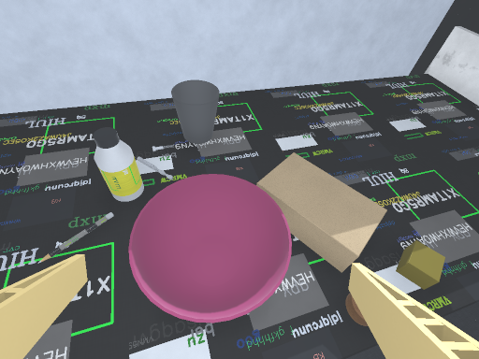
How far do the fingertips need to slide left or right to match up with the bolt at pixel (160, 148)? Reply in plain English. That's 15.2 cm left.
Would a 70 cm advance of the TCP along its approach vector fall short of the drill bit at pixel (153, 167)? No.
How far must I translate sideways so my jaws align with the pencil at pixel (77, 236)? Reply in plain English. About 22.8 cm left, I think.
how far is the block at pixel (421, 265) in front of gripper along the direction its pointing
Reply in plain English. That'd be 22.8 cm.
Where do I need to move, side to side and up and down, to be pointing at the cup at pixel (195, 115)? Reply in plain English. Shift 7.4 cm left and 7.2 cm up.
